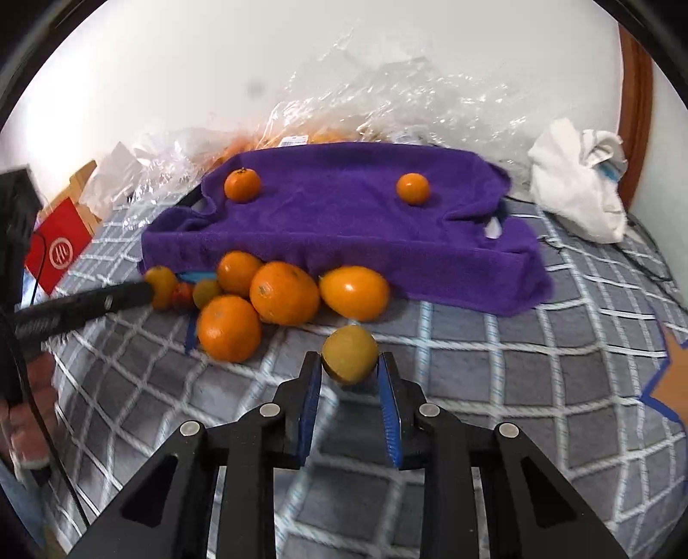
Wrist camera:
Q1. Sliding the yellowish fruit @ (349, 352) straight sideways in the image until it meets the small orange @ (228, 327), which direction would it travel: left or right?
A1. Left

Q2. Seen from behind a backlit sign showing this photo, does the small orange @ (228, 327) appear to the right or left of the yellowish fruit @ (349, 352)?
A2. Right

